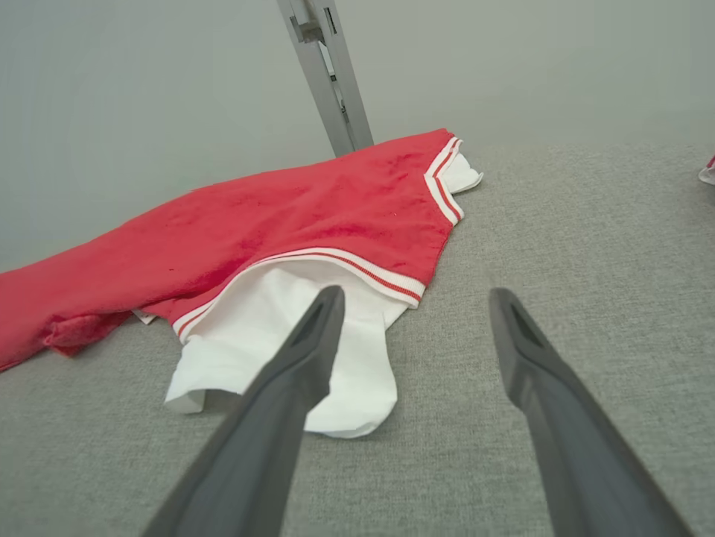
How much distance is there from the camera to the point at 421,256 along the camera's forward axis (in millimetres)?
223

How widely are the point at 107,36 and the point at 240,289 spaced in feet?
2.112

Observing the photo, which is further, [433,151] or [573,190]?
[433,151]

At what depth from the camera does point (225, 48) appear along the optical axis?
60.6 centimetres

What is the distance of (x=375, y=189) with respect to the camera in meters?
0.284

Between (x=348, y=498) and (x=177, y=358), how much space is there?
0.470 ft

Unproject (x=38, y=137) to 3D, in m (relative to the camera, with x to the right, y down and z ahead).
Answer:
(-0.603, -0.248, 0.745)

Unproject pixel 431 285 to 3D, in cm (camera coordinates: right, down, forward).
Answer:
(4.4, 1.0, 21.5)

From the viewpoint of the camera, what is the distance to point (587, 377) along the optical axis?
147 mm

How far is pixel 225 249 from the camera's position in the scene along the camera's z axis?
0.900 ft

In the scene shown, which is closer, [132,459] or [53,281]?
[132,459]

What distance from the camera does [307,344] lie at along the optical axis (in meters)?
0.086

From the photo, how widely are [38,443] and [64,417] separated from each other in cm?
1.7

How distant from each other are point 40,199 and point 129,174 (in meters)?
0.237

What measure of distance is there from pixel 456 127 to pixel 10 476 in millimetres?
655

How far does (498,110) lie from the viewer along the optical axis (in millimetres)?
595

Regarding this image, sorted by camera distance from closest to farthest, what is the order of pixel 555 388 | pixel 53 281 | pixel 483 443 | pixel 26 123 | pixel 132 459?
pixel 555 388, pixel 483 443, pixel 132 459, pixel 53 281, pixel 26 123

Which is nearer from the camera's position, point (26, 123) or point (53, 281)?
point (53, 281)

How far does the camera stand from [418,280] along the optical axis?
21.1 cm

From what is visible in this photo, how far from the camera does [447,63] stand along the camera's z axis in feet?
1.860

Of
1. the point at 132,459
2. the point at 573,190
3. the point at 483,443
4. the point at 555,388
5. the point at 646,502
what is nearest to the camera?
the point at 646,502

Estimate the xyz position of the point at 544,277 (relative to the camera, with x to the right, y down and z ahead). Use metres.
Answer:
(0.104, 0.005, 0.193)

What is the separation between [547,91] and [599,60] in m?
0.085
